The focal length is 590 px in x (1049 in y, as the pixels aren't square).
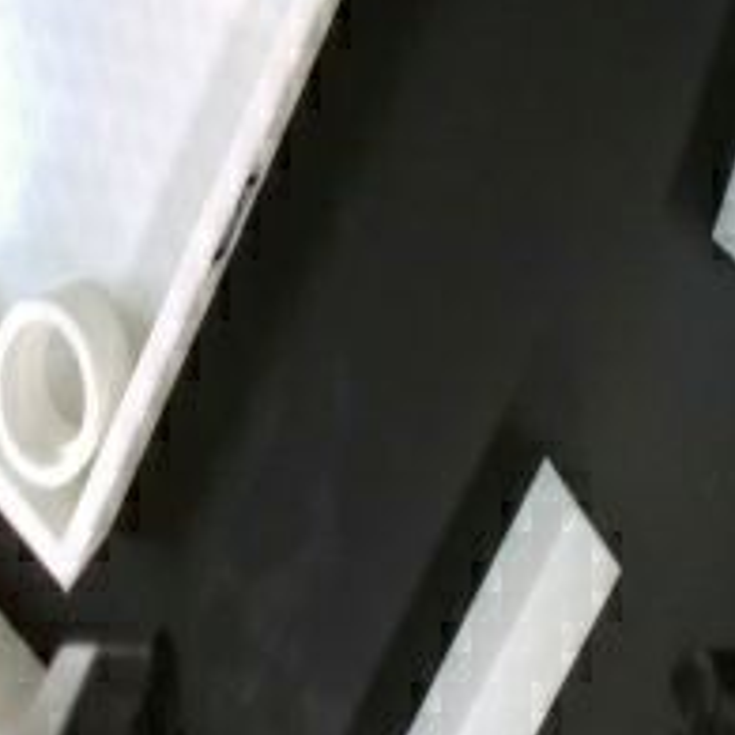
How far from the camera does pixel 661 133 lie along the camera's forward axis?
202 millimetres

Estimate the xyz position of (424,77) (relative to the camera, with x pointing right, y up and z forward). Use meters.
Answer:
(0.019, 0.055, 0.199)

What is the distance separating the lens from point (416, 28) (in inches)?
7.79

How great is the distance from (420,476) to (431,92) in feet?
0.249

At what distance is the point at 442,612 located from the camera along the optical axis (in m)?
0.221

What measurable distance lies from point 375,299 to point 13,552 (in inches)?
5.39

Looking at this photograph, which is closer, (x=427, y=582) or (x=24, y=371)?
(x=24, y=371)

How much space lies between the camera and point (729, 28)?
19.9 cm

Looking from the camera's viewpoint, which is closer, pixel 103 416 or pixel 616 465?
pixel 103 416

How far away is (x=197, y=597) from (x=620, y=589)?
0.157 meters

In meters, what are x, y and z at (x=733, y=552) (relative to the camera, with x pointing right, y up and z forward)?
(0.138, -0.039, 0.221)

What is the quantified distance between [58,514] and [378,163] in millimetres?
119

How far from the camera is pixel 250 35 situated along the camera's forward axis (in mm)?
195

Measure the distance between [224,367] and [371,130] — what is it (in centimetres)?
6.9

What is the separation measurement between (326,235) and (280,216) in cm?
1.6

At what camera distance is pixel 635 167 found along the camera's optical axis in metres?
0.204

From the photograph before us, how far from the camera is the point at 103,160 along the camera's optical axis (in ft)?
0.654

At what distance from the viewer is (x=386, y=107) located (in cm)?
20.0

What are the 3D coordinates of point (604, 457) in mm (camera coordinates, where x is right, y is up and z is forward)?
(87, -19, 216)

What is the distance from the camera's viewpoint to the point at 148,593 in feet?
0.714
